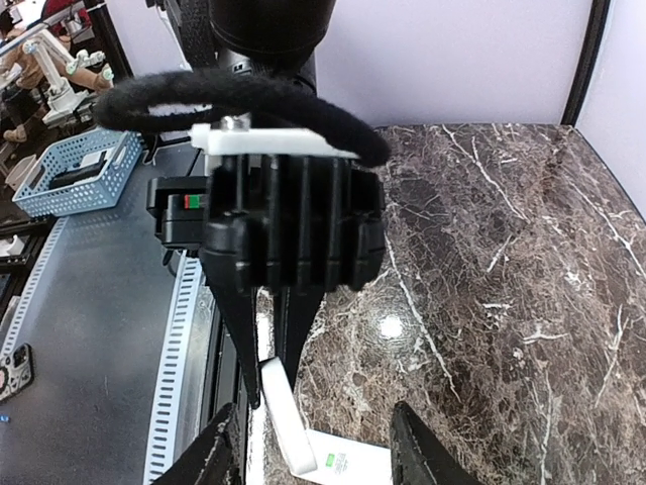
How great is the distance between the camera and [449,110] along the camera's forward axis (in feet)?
2.25

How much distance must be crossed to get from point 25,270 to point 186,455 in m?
0.75

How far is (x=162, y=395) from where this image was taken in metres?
0.38

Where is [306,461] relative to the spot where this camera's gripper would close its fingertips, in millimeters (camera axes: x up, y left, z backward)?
(-37, 3, -28)

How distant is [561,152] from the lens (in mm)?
579

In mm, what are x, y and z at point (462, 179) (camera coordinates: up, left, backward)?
(111, -258, -554)

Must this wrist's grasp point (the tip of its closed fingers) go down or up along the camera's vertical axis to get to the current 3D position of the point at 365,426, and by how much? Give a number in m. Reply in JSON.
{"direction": "down", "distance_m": 0.148}

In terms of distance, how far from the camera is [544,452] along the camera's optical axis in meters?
0.28

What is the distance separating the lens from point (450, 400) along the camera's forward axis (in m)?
0.34

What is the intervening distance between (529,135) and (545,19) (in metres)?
0.26

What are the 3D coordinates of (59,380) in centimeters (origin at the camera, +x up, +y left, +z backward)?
(-20.7, 38.4, -39.6)

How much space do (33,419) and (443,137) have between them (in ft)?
2.87

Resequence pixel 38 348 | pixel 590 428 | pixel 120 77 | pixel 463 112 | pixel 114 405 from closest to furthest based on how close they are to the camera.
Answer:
pixel 590 428 → pixel 114 405 → pixel 38 348 → pixel 120 77 → pixel 463 112

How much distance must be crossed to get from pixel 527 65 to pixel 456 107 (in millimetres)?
199

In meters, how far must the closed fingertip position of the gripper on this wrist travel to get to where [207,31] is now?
0.20

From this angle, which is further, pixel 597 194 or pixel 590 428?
pixel 597 194

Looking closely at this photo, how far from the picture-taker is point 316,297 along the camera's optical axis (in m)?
0.14

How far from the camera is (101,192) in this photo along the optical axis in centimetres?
59.1

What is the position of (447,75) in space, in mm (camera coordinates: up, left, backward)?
(348, -278, -623)

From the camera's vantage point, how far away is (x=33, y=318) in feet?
1.54

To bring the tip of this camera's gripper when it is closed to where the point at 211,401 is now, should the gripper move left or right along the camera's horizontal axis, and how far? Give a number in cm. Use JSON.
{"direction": "left", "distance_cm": 12.3}

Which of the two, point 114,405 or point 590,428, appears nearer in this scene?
point 590,428

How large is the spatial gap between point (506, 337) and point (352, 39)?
1.846ft

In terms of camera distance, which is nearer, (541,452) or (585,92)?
(541,452)

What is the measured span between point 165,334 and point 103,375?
11.4 centimetres

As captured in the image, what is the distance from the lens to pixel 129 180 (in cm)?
67.1

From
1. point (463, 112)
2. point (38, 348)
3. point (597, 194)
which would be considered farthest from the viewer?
point (463, 112)
